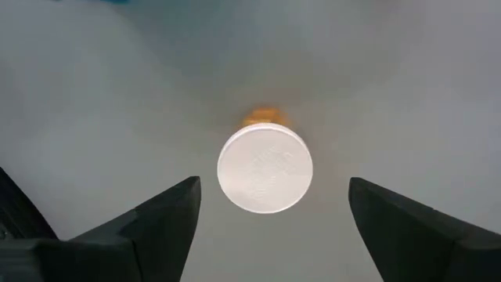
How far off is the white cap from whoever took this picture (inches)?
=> roughly 4.4 inches
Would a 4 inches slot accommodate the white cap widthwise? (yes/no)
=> yes
